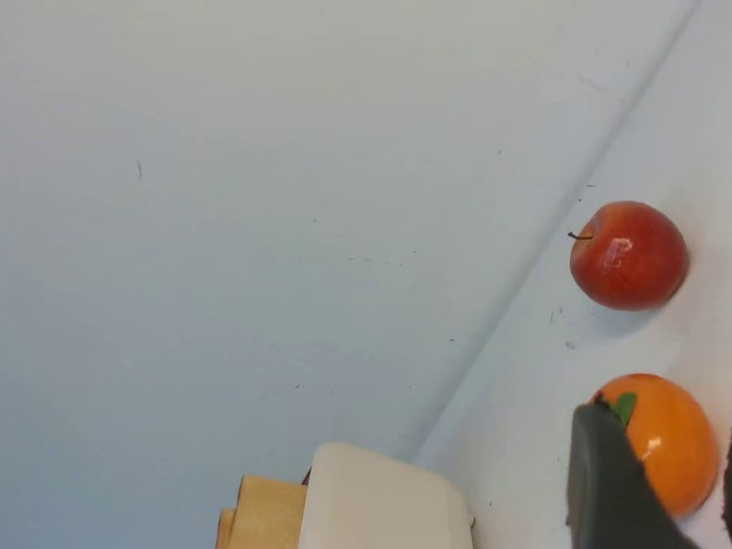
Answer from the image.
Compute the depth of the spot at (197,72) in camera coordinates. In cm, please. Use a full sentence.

The depth of the spot at (197,72) is 73 cm.

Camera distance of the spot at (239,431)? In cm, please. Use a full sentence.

Along the camera's viewing axis, the spot at (239,431) is 90 cm out.

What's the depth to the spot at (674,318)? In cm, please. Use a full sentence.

Looking through the camera, the spot at (674,318) is about 49 cm away.

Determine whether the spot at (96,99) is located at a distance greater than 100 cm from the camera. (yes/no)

No.

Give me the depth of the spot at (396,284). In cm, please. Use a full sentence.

The photo places the spot at (396,284) at a depth of 83 cm.

